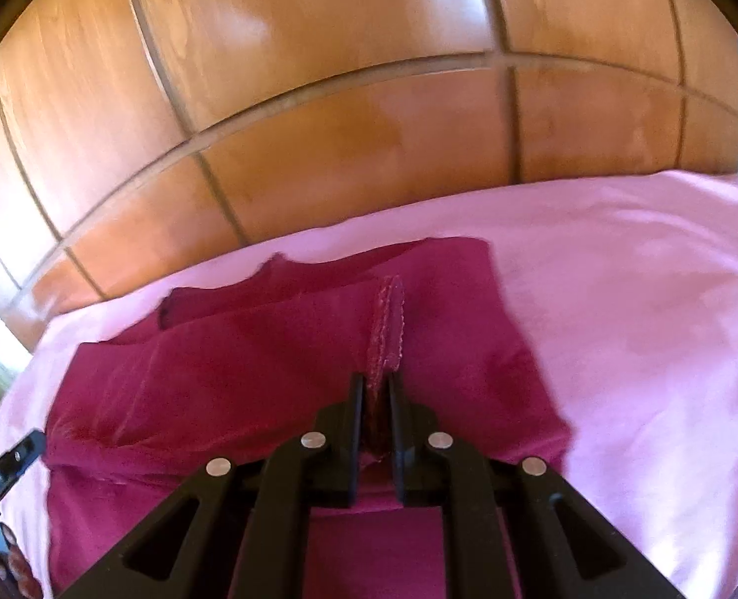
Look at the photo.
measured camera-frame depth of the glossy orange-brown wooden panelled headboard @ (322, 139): 12.9 inches
